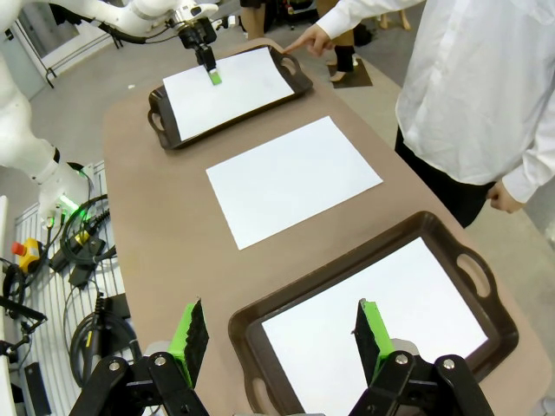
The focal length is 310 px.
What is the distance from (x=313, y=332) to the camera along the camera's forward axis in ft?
1.47

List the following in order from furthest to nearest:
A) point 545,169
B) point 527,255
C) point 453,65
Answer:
1. point 527,255
2. point 453,65
3. point 545,169

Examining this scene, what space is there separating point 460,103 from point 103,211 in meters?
0.94

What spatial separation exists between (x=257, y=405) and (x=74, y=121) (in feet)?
10.37

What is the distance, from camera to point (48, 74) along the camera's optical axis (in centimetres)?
317.7

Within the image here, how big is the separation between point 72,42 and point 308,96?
14.083ft

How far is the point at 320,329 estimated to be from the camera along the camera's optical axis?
44.7 cm

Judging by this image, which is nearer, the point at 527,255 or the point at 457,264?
the point at 457,264

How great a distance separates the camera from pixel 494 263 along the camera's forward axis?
4.185ft

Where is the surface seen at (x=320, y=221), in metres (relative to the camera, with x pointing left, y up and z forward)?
(-0.072, -0.006, 0.546)

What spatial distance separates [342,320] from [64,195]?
0.82 metres

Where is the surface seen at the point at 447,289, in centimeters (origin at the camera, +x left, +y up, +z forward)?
(-26.8, -11.3, 44.1)

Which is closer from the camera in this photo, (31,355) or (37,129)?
(31,355)

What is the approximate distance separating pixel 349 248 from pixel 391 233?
74 millimetres

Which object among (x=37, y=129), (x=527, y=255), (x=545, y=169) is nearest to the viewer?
(x=545, y=169)

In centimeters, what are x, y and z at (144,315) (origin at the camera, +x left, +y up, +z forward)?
(24.1, -17.3, 50.5)

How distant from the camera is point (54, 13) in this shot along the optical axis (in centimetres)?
243.1

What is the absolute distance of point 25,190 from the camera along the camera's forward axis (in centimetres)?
214.9

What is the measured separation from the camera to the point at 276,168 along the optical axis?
620 mm

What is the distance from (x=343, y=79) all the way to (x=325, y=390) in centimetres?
210.3

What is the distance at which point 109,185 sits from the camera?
677mm

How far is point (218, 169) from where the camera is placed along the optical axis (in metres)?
0.64

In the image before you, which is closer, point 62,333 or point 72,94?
point 62,333
